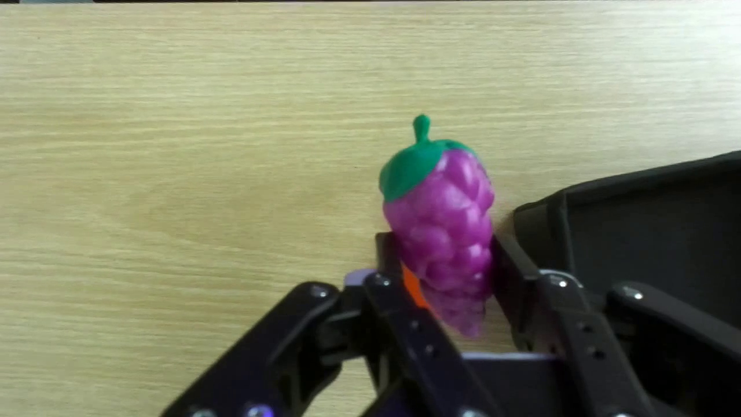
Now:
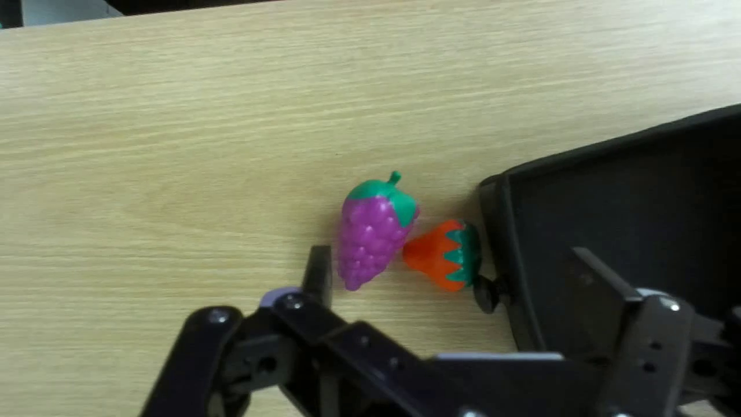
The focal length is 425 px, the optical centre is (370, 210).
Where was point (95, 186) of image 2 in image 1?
[73, 183]
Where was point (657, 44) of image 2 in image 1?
[702, 80]
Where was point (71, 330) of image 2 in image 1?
[16, 352]
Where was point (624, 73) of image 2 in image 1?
[667, 106]
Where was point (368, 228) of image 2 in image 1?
moved
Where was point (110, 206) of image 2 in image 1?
[87, 207]
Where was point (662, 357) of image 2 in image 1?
on the gripper
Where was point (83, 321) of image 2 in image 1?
[32, 341]
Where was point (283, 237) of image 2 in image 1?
[288, 256]
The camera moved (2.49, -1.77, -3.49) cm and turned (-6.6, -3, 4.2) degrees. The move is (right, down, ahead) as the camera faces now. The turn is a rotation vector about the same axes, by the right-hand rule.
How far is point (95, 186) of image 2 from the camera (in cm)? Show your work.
Same point in image 1: (73, 183)
Lens distortion: small
Corrected for the turn = (73, 183) rotated by (6.6, 3, -4.2) degrees = (99, 156)
Shift in y = 156 − 186 = -30 px
Pixels from centre = 156 − 210 = -54 px
Depth = (focal length × move down − pixels from centre × move ahead) / shift = (425 × (-1.77) − (-54) × (-3.49)) / (-30) = (-752.25 − 188.46) / (-30) = -940.71 / (-30) = 31.4 cm
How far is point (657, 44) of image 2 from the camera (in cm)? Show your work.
Same point in image 1: (702, 80)
Lens distortion: small
Corrected for the turn = (702, 80) rotated by (6.6, 3, -4.2) degrees = (743, -11)
Shift in x = 743 − 657 = 86 px
Pixels from centre = 743 − 370 = 373 px
Depth = (focal length × move right − pixels from centre × move ahead) / shift = (425 × 2.49 − 373 × (-3.49)) / 86 = (1058.25 − (-1301.77)) / 86 = 2360.02 / 86 = 27.4 cm
